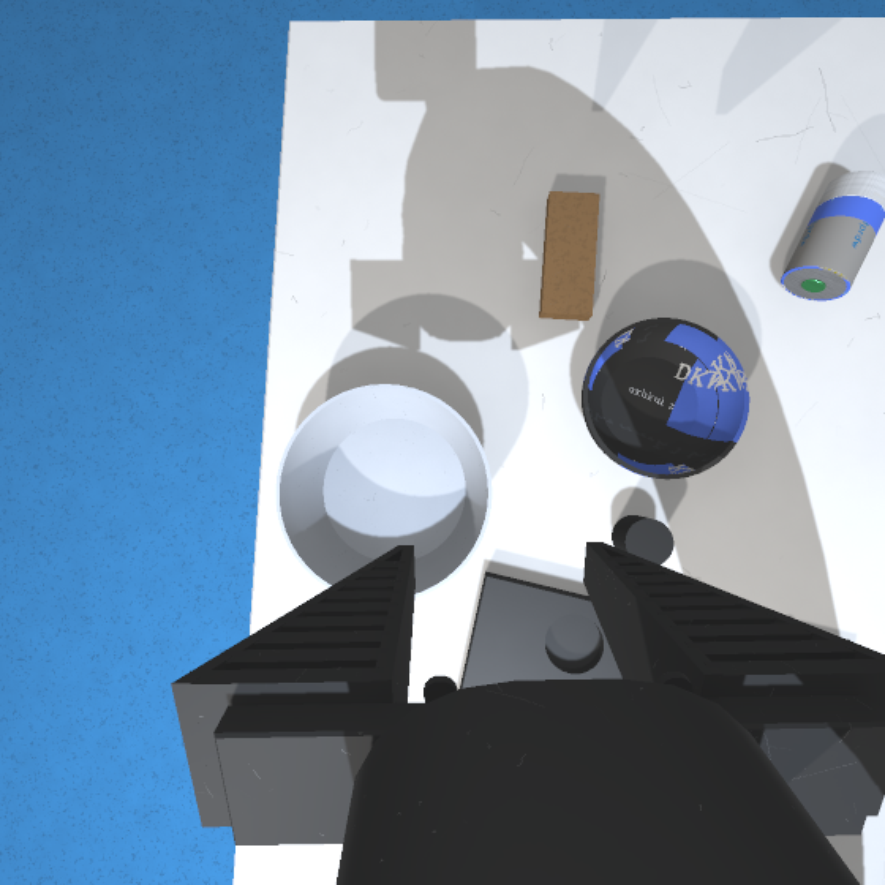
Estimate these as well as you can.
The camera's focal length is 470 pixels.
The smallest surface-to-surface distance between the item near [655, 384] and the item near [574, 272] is 0.8 in.
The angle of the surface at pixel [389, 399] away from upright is 15 degrees.
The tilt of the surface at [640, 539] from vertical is 90 degrees.
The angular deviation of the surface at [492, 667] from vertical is 90 degrees.
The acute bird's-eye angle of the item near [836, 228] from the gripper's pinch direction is 61 degrees.
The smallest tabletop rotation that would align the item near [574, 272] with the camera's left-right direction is 85 degrees.
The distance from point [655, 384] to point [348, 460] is 7.4 in.
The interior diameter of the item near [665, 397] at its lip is 3.3 in.
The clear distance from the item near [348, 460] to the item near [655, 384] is 2.4 in.
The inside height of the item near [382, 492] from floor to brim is 1.6 in.
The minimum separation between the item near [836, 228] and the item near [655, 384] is 2.4 in.
